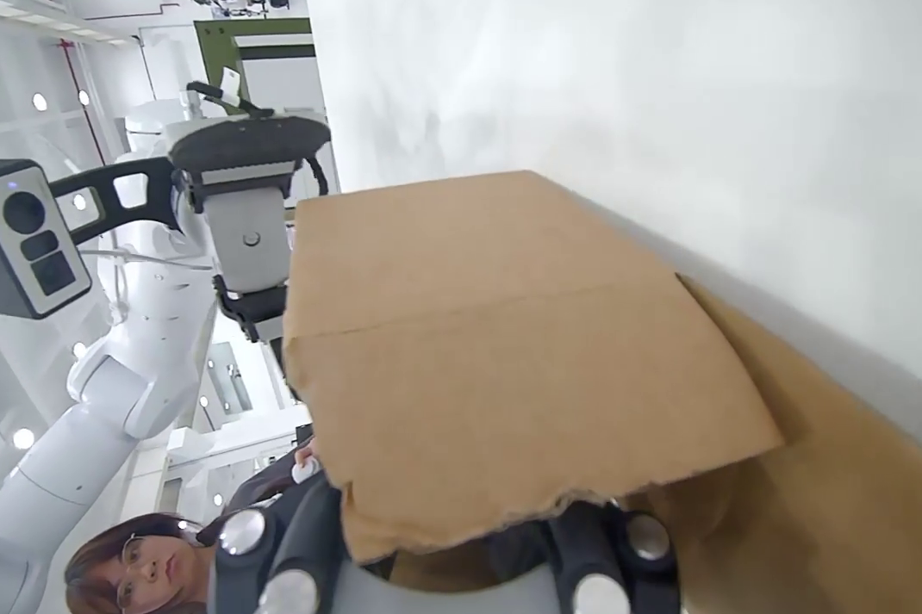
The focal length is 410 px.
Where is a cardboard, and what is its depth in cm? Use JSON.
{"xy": [489, 356], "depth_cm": 6.9}
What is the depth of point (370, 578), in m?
0.061
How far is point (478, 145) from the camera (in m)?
0.174
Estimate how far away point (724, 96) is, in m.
0.072
